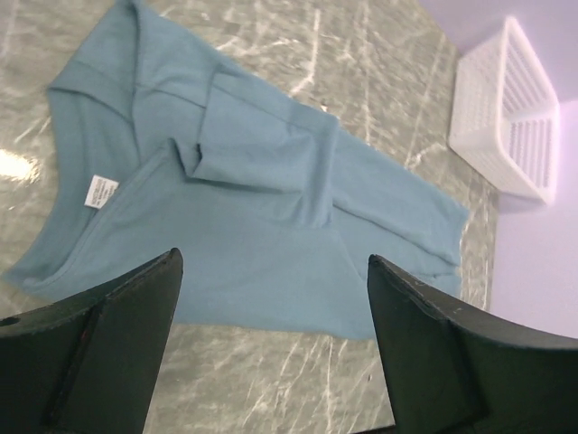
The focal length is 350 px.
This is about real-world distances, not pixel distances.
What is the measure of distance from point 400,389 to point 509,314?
849 millimetres

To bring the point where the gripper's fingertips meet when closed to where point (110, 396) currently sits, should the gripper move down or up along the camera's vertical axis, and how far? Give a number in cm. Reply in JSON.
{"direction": "down", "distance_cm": 2.8}

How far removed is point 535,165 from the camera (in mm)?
810

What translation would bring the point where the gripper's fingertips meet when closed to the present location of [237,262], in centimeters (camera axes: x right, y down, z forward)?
(-4.7, 2.7, 21.8)

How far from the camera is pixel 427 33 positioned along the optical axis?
631 mm

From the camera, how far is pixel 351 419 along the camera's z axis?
481mm

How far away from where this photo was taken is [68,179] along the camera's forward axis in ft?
0.891

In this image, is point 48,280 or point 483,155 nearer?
point 48,280

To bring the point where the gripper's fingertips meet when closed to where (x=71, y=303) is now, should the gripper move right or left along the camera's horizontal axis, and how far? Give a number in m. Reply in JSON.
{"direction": "left", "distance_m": 0.050}

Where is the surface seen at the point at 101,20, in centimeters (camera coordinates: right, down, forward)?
(-15.4, -16.4, 28.9)

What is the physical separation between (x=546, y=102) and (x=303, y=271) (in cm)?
76.2

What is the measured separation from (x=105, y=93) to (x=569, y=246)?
89.0 cm

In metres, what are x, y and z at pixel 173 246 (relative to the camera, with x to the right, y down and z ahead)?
(-0.105, 0.025, 0.325)

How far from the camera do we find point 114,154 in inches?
11.58

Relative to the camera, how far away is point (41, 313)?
8.3cm

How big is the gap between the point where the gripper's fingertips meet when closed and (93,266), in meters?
0.199

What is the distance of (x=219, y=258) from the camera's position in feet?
1.166

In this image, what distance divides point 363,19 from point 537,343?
554 mm

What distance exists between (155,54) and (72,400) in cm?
31.3

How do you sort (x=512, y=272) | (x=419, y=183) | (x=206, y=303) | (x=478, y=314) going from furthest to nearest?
(x=512, y=272)
(x=419, y=183)
(x=206, y=303)
(x=478, y=314)

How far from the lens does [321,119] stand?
17.32 inches

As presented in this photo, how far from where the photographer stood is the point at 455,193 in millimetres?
691

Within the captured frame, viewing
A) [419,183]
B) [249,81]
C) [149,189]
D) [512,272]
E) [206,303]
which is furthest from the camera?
[512,272]

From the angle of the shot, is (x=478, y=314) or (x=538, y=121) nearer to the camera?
(x=478, y=314)

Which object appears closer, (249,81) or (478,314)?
(478,314)

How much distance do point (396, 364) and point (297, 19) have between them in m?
0.433

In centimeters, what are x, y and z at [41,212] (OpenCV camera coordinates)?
(-18.3, -0.5, 26.0)
